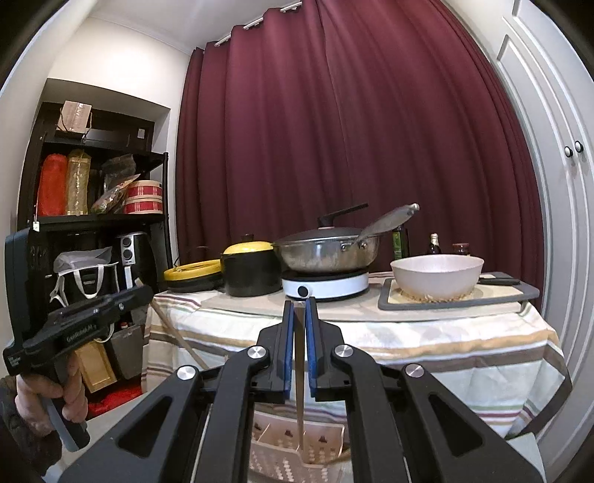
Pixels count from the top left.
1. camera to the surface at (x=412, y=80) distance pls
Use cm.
68.3 cm
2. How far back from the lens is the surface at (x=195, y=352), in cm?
59.7 cm
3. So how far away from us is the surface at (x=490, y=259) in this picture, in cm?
66.2 cm
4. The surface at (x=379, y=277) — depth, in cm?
78.1 cm
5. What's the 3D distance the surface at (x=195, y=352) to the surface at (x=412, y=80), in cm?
131.8 cm
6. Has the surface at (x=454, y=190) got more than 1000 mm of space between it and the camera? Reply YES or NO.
NO
